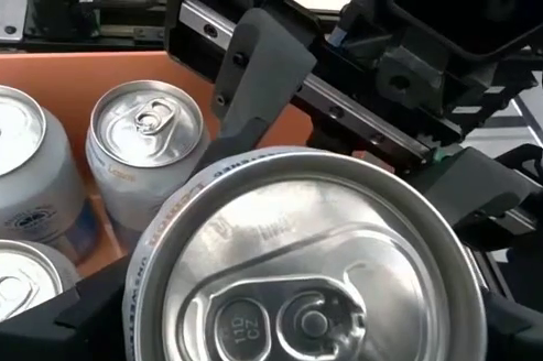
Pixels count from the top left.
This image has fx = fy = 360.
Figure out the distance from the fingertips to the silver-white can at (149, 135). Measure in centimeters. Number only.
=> 9.8
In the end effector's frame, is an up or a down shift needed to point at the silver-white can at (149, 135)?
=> up
